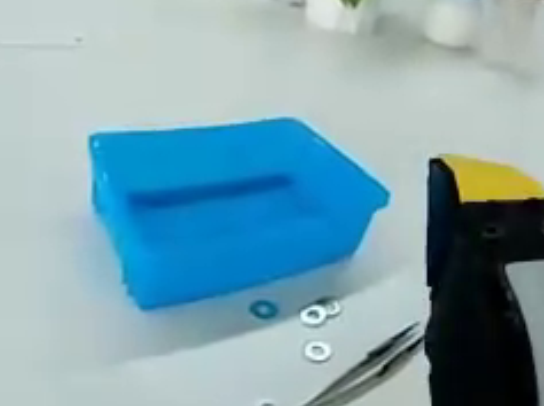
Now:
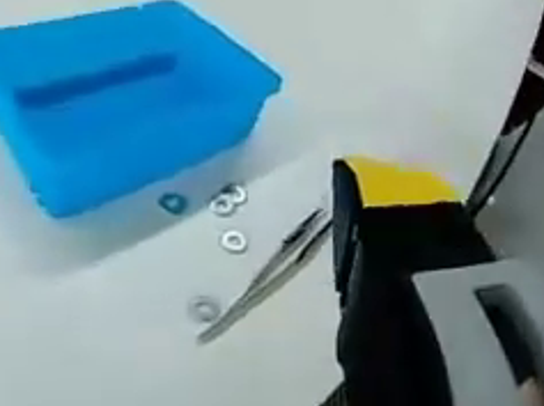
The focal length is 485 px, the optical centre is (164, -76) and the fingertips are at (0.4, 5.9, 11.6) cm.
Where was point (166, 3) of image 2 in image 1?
[285, 121]
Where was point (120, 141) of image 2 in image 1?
[216, 241]
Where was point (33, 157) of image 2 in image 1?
[134, 251]
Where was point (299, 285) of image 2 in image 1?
[376, 397]
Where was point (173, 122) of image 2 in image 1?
[277, 234]
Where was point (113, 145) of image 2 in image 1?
[208, 244]
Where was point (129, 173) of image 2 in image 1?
[224, 276]
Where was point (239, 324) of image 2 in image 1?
out of view
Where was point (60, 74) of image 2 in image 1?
[175, 182]
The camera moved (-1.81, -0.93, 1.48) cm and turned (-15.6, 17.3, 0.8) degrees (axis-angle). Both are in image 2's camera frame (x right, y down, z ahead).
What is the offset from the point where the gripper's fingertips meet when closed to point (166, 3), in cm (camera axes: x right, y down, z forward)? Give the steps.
In image 1: (285, 121)
Lens distortion: too large to triangulate
Estimated depth: about 37.1 cm
Right of the camera = (x - centre x) * depth / focal length = (166 - 164) * 37.1 / 485 = 0.2 cm
Down from the camera = (y - centre y) * depth / focal length = (3 - (-76)) * 37.1 / 485 = 6.0 cm
From the fingertips = (right, down, depth) - fingertips = (0.2, 6.0, 37.1) - (0.4, 5.9, 11.6) = (-0.2, 0.1, 25.5) cm
Between the fingers? no
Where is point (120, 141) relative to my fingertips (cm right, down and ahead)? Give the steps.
In image 1: (216, 241)
Lens distortion: too large to triangulate
Estimated depth: about 22.3 cm
Right of the camera: about -2.2 cm
Down from the camera: about 10.8 cm
From the fingertips = (right, down, depth) - fingertips = (-2.2, 10.8, 22.3) - (0.4, 5.9, 11.6) = (-2.6, 4.9, 10.7) cm
Between the fingers? no
